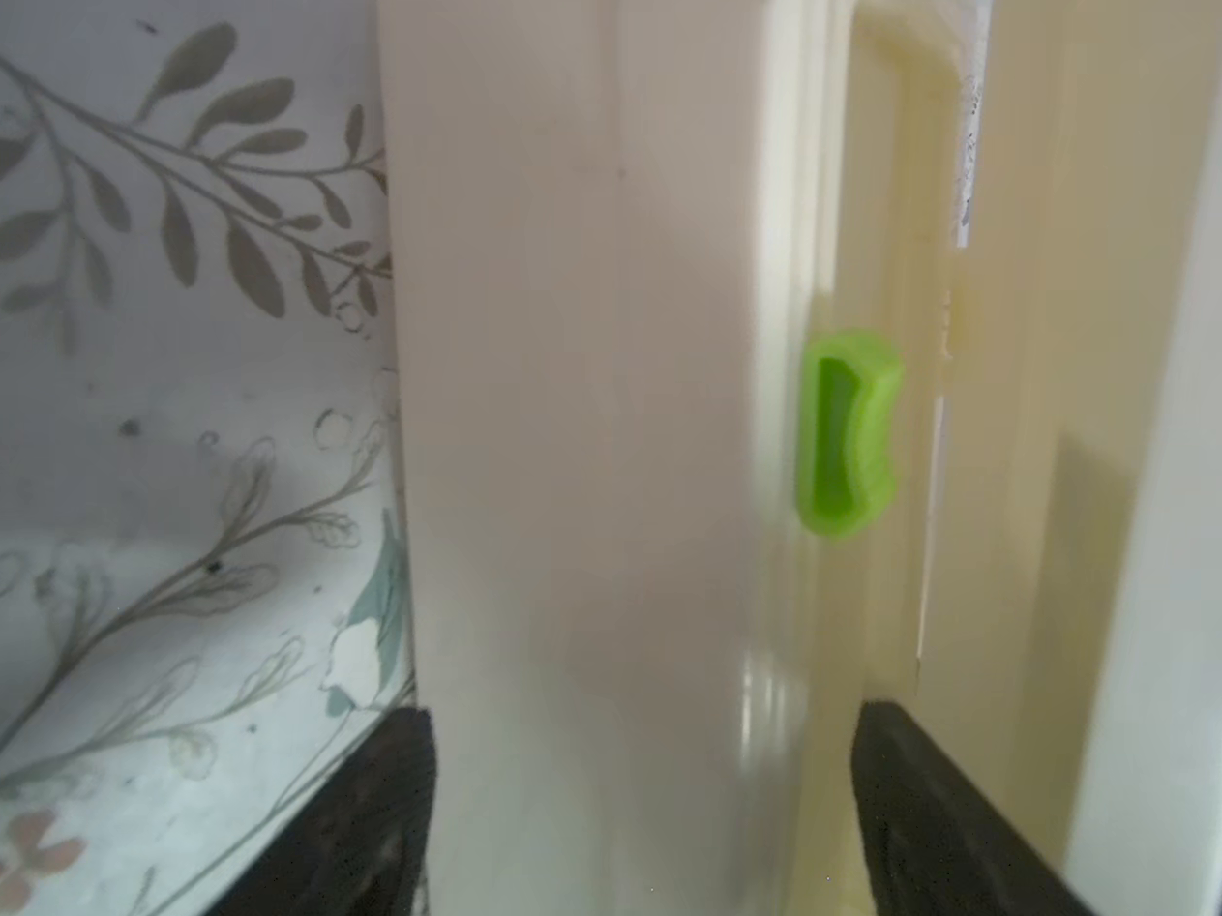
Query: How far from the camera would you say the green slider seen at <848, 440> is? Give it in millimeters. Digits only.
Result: 81
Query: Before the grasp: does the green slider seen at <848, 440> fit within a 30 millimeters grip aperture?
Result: Yes
